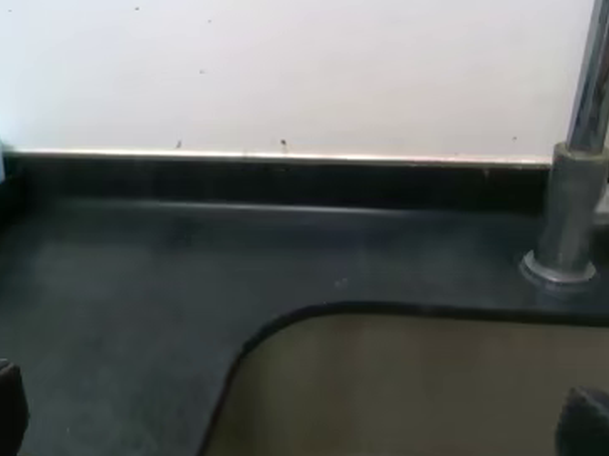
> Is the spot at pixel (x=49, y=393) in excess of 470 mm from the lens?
No.
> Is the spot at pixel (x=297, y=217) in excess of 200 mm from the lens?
Yes.
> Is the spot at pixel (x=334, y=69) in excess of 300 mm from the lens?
Yes.
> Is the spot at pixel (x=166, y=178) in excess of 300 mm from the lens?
Yes.
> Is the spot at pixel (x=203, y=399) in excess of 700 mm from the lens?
No.
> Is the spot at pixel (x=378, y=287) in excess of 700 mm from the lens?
No.
